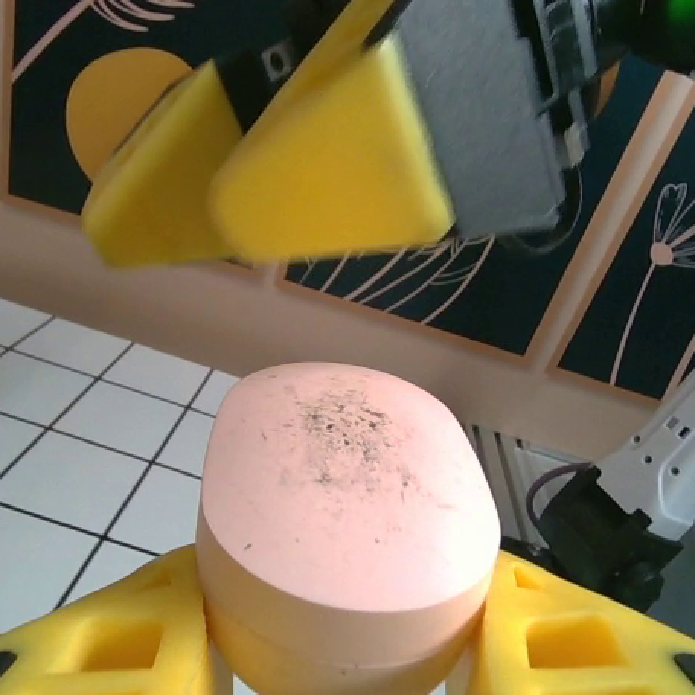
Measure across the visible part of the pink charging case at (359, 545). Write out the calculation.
Physical span ≈ 3.5 cm
Endpoints: (197, 527), (494, 560)
Span in pixels = √((494 − 197)² + (560 − 527)²) = 299 px
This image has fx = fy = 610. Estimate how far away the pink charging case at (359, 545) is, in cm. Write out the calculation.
Depth = focal length × physical span ÷ span in pixels = 610 × 3.5 ÷ 299 = 7.1 cm
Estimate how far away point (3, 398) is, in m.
0.565
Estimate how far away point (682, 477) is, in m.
0.402
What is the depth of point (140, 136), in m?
0.161
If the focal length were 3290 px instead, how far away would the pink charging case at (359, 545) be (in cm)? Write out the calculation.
Depth = focal length × physical span ÷ span in pixels = 3290 × 3.5 ÷ 299 = 38.5 cm
